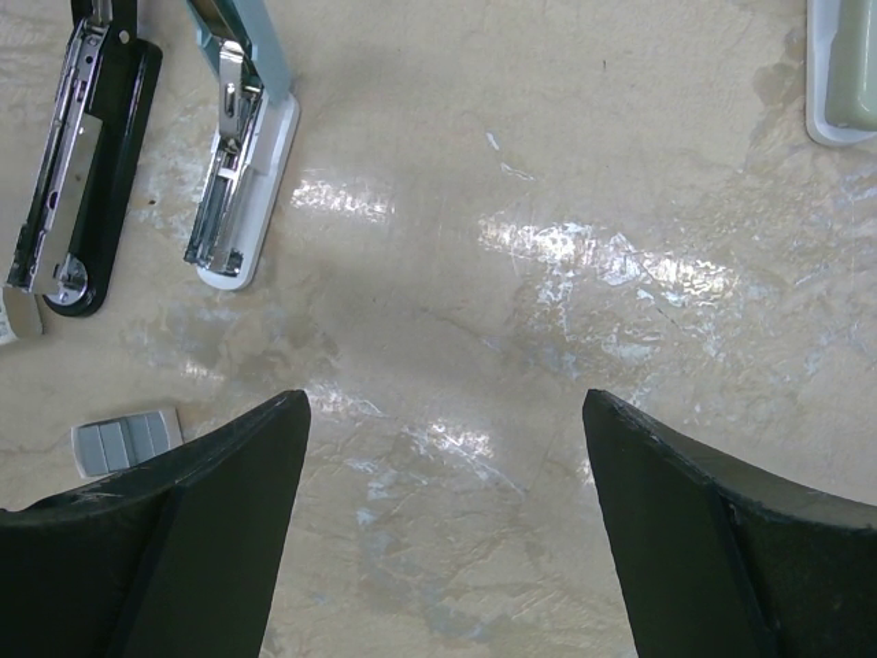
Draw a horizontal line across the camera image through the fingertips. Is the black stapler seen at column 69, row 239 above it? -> Yes.
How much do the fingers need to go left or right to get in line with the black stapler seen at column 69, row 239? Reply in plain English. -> Best guess: 0.194 metres to the left.
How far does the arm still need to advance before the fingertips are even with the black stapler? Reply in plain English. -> About 0.131 metres, forward only.
